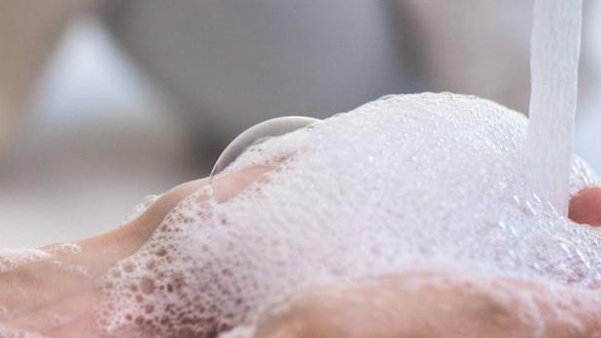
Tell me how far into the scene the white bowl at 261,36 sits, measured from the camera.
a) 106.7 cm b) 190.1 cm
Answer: a)
